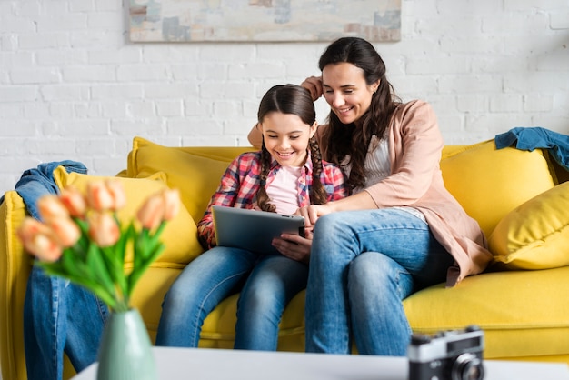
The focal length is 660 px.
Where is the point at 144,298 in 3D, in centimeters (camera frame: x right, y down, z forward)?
(-38, 30, 182)

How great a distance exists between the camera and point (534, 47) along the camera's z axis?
2840 millimetres

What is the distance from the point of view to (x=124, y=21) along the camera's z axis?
3.01 meters

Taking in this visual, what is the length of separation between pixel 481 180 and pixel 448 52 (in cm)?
92

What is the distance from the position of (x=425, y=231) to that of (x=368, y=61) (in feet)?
1.92

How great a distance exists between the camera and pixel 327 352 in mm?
1560

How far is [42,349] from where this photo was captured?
1699mm

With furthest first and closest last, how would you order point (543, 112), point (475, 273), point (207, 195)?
point (543, 112)
point (207, 195)
point (475, 273)

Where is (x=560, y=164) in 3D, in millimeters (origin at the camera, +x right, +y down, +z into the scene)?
(912, -86, 2197)

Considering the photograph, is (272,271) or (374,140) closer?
(272,271)

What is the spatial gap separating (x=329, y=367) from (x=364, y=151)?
1.10 metres

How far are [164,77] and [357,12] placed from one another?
91cm

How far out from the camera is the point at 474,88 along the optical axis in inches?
113

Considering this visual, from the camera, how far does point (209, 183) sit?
2.31 m

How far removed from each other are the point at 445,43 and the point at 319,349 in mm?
1765

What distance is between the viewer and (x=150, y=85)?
3.02 metres

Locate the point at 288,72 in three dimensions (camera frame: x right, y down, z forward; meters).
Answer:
(0.02, -0.52, 2.95)

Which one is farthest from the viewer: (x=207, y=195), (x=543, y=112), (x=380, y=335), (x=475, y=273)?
(x=543, y=112)

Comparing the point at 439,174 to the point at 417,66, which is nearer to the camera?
the point at 439,174

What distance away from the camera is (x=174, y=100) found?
302 centimetres

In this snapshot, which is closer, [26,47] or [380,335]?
[380,335]

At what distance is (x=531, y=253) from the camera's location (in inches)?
70.5

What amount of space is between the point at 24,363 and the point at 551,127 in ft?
7.43
